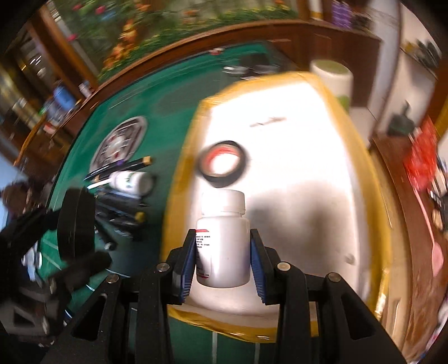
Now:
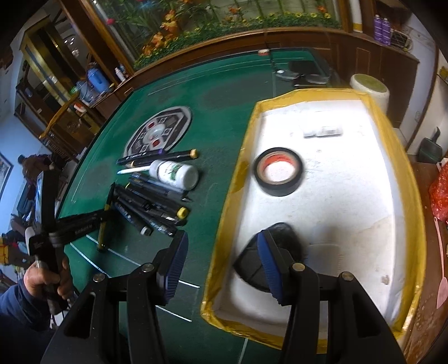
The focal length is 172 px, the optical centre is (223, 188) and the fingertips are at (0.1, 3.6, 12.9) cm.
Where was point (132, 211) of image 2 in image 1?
[97, 222]
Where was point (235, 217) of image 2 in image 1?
[183, 213]
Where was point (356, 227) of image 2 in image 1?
[309, 208]
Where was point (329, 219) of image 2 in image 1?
[279, 203]
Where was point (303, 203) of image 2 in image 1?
[249, 191]
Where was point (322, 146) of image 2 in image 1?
[268, 133]
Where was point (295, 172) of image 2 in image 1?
[239, 162]
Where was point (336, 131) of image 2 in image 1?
[281, 117]
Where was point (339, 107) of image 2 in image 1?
[284, 93]
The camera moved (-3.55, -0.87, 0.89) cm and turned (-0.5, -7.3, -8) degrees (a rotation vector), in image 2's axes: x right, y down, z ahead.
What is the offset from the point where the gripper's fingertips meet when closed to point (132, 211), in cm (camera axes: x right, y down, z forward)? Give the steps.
Same point in image 1: (97, 222)
Lens distortion: too large to triangulate
Depth by eye ≈ 24.4 cm
Right of the camera ≈ -14.5 cm
Down from the camera ≈ 3.7 cm
From the fingertips = (right, down, depth) - fingertips = (-14.5, 3.7, 24.4) - (0.1, 3.6, 12.9) = (-14.6, 0.1, 11.5) cm
If I closed now, would that point be between the fingertips? no
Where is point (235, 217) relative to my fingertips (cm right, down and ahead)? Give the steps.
Same point in image 1: (183, 213)
Lens distortion: small
With the camera's turn undone = (183, 213) rotated by (0.5, 7.3, 8) degrees = (203, 207)
Shift in x = 203 - 235 = -32 px
Pixels from centre = 203 - 223 = -20 px
Depth = (focal length · move right - pixels from centre · move ahead) / shift = (172 · (-3.55) - (-20) · 0.89) / (-32) = (-610.6 - (-17.8)) / (-32) = -592.8 / (-32) = 18.5 cm
Right of the camera = (x - centre x) · depth / focal length = (235 - 223) · 18.5 / 172 = 1.3 cm
Down from the camera = (y - centre y) · depth / focal length = (217 - 188) · 18.5 / 172 = 3.1 cm
From the fingertips = (right, down, depth) - fingertips = (1.3, 3.1, 18.5) - (0.1, 3.6, 12.9) = (1.2, -0.5, 5.6) cm
If I closed now, would that point be between the fingertips? no
